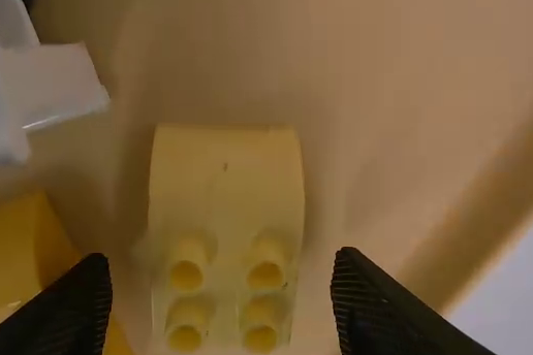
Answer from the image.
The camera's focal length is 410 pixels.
Prompt: Hey, how wide's the pale yellow curved block at <226, 226>?
Response: roughly 0.033 meters

Prompt: Length of the pale yellow curved block at <226, 226> (longest side)?
Response: roughly 0.049 meters

